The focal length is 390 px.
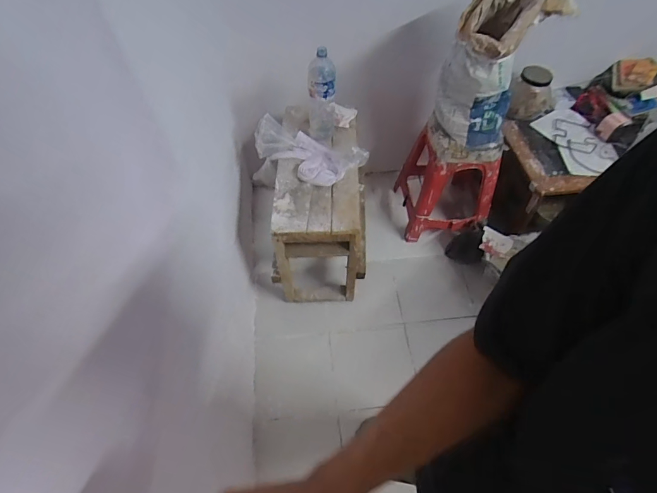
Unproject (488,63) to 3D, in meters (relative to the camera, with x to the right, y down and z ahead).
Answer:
(0.414, -0.475, 1.012)

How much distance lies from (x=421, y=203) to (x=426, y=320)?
46.4cm

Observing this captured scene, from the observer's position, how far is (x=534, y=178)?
4.698ft

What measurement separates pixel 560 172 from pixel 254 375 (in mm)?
1348

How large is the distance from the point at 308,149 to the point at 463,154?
0.528 metres

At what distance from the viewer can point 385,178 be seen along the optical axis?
5.843ft

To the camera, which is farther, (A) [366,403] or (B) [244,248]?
(B) [244,248]

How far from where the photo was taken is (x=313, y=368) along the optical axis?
1455 mm

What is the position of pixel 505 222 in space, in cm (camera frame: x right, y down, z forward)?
(71.8, -9.7, 158.0)

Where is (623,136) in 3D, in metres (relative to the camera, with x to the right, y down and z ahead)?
(1.131, -0.422, 1.497)

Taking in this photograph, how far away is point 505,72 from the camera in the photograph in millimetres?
1141

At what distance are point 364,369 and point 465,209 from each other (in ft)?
2.407

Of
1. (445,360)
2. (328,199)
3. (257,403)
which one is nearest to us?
(445,360)

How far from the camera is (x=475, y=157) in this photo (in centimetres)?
133.9

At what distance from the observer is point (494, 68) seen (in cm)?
105.8

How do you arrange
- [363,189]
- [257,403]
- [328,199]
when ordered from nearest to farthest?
[328,199]
[257,403]
[363,189]

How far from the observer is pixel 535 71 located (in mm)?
1340

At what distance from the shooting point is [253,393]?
55.12 inches

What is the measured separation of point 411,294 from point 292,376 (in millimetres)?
545

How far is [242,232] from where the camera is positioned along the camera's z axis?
5.308 ft

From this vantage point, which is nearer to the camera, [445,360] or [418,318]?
[445,360]

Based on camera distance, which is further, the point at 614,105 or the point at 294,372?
the point at 614,105

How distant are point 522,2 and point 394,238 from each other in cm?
87.6
